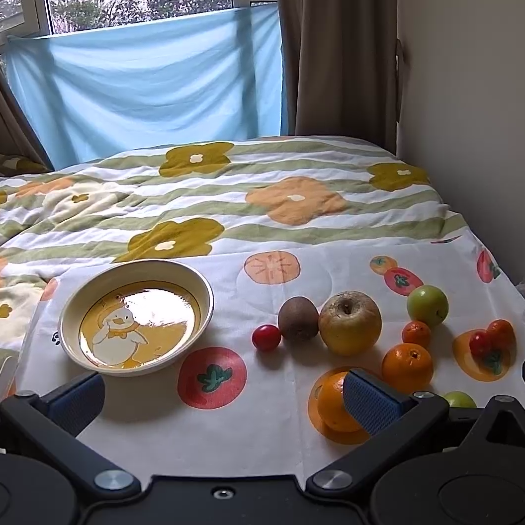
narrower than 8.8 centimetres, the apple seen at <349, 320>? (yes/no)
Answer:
Yes.
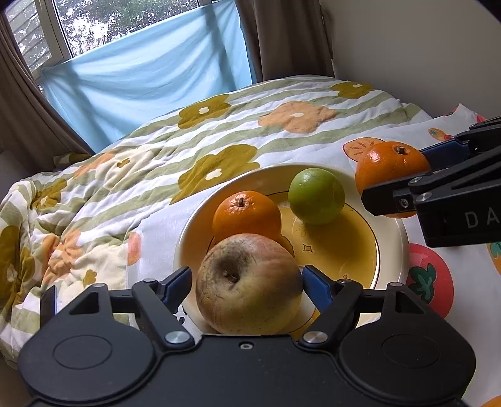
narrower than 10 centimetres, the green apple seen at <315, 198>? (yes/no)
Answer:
Yes.
